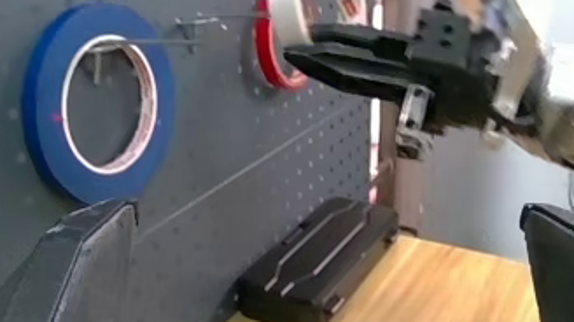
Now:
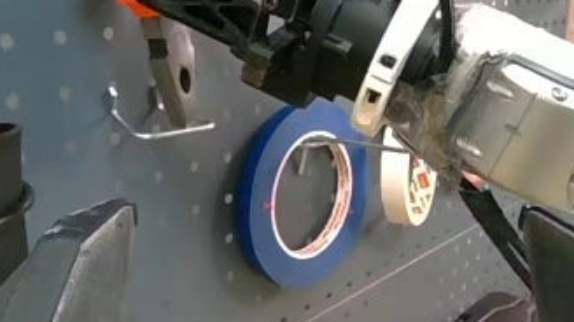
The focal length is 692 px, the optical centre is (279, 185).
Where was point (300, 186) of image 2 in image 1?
[97, 96]
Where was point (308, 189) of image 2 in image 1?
[108, 100]
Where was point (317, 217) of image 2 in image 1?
[122, 130]
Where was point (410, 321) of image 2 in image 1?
[246, 233]
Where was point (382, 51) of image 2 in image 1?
moved
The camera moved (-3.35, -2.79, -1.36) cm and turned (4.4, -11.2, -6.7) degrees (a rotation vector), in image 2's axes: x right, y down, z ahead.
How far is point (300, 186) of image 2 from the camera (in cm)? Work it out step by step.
Match in image 1: (97, 96)
Lens distortion: small
With the camera's turn undone = (97, 96) rotated by (-4.4, 11.2, 6.7) degrees = (245, 139)
Disparity in x = 245 − 300 = -55 px
Pixels from centre = 245 − 279 = -34 px
Depth = (focal length × move right − pixels from centre × move ahead) ÷ disparity = (692 × (-3.35) − (-34) × (-1.36)) ÷ (-55) = (-2318.2 − 46.24) ÷ (-55) = -2364.44 ÷ (-55) = 43.0 cm
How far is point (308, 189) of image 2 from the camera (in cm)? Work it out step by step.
Match in image 1: (108, 100)
Lens distortion: small
With the camera's turn undone = (108, 100) rotated by (-4.4, 11.2, 6.7) degrees = (255, 144)
Disparity in x = 255 − 308 = -53 px
Pixels from centre = 255 − 279 = -24 px
Depth = (focal length × move right − pixels from centre × move ahead) ÷ disparity = (692 × (-3.35) − (-24) × (-1.36)) ÷ (-53) = (-2318.2 − 32.64) ÷ (-53) = -2350.84 ÷ (-53) = 44.4 cm
